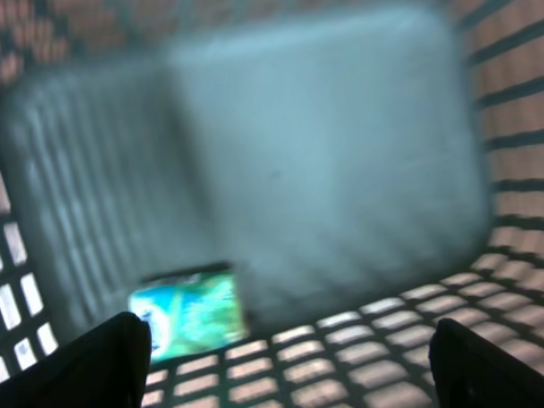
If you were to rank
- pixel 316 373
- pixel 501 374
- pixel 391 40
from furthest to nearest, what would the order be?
1. pixel 391 40
2. pixel 316 373
3. pixel 501 374

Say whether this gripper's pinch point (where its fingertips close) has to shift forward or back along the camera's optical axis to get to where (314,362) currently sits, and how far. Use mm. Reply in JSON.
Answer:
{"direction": "forward", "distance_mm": 147}

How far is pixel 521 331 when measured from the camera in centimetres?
21.3

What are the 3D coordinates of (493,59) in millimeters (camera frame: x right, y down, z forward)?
(169, -110, 271)

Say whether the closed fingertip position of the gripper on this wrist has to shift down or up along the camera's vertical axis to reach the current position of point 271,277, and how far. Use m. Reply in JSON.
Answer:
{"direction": "down", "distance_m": 0.024}

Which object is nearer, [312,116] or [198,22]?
[198,22]

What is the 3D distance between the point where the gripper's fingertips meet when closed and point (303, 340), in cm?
18.7

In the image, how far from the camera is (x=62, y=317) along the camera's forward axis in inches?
10.60

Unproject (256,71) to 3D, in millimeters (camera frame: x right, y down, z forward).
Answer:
(-11, -102, 284)

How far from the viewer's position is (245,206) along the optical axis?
0.289 metres

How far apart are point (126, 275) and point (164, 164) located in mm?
88

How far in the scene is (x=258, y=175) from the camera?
28.9cm

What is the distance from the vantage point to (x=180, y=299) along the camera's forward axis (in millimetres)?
268

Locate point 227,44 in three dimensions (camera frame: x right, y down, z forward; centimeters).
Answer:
(-3.3, -11.9, 27.6)

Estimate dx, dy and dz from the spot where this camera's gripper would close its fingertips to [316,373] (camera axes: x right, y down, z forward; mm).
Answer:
(25, 73, 135)

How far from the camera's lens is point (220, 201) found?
0.939 ft

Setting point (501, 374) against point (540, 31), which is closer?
point (501, 374)

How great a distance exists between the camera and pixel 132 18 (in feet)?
0.757

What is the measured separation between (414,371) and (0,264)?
0.257 m

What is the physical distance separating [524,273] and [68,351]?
29.6 centimetres

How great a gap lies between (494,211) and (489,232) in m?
0.020

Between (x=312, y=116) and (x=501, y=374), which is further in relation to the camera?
(x=312, y=116)

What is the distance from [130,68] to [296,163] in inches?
5.49

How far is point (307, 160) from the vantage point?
0.961 feet

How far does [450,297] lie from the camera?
0.270 metres

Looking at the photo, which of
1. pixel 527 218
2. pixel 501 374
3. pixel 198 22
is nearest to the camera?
pixel 501 374

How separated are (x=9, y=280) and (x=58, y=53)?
14.8 centimetres
